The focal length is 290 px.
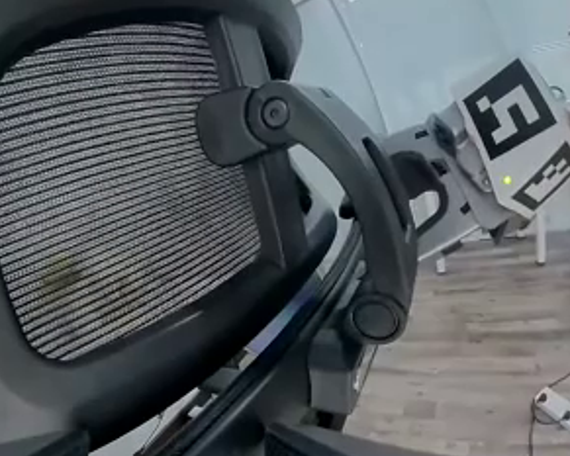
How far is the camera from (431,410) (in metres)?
1.137

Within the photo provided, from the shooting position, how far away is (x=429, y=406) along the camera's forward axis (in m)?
1.157

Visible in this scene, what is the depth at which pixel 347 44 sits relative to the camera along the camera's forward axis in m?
2.436

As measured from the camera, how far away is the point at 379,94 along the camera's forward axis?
8.213ft

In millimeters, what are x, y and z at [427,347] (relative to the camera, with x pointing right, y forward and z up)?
(772, 1514, -579)

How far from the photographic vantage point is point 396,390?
1.288 metres

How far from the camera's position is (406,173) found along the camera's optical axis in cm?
29.0

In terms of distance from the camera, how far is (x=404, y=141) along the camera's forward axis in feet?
0.917

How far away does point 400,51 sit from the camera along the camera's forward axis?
7.660ft

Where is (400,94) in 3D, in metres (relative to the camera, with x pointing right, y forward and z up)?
(0.965, 2.452, 1.058)

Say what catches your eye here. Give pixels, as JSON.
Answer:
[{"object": "mesh panel", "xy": [108, 184]}, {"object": "dark frame bar", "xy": [206, 419]}, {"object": "power strip", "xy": [555, 406]}]
